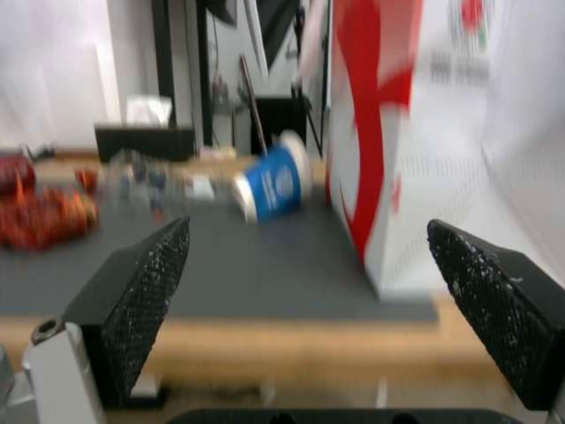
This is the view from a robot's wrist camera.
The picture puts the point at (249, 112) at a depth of 2.633 m.
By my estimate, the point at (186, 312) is 0.255 m from the camera.
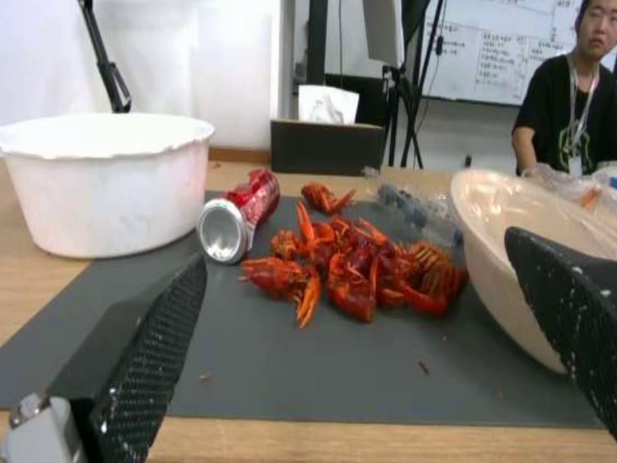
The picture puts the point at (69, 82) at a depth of 0.780 m.
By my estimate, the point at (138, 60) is 0.776 m from the camera.
